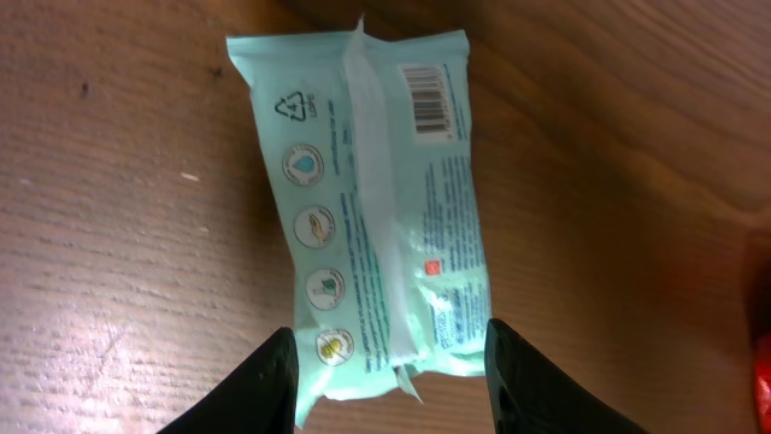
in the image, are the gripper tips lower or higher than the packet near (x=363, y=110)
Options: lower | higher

lower

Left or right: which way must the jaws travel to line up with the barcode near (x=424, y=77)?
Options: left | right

right

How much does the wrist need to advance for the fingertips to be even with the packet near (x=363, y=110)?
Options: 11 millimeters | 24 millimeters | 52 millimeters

52 millimeters

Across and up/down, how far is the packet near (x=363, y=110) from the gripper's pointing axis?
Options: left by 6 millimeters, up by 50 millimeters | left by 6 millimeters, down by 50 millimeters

left by 6 millimeters, up by 50 millimeters

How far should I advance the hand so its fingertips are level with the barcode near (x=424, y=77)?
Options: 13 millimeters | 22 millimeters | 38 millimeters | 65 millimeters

65 millimeters

